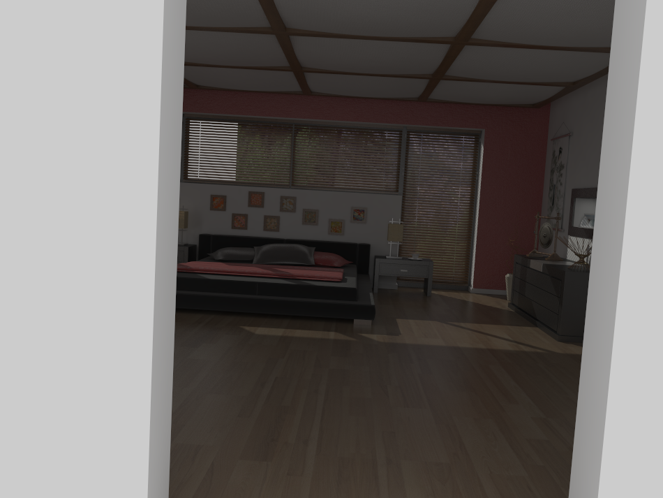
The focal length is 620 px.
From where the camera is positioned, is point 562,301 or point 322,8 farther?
point 562,301

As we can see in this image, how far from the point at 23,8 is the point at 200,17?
10.0ft

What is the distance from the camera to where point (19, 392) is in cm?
166

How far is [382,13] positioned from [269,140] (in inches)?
167

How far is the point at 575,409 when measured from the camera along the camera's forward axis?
3462 mm

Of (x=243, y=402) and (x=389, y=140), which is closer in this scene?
(x=243, y=402)

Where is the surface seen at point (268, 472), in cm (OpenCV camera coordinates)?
(-25, 89, 247)

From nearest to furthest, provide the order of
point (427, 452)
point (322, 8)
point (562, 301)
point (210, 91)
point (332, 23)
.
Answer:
point (427, 452), point (322, 8), point (332, 23), point (562, 301), point (210, 91)

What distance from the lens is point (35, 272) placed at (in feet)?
5.37

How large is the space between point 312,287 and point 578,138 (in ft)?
11.3

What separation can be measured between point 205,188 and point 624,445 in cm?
687

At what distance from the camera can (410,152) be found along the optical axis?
813 cm

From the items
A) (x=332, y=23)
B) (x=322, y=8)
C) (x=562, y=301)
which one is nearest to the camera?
(x=322, y=8)

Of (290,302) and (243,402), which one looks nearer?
(243,402)

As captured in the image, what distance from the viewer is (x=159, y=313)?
1681mm

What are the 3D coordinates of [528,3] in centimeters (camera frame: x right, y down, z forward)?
(120, -150, 377)

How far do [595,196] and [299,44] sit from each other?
3.24 meters

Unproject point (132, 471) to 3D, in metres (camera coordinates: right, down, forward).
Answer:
(-0.54, 0.60, 1.67)

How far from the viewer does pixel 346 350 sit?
14.9 feet

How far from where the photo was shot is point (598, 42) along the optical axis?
14.7 feet

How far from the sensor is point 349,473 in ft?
8.20

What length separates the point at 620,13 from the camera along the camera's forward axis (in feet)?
5.51

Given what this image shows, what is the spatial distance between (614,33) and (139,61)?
1283 millimetres
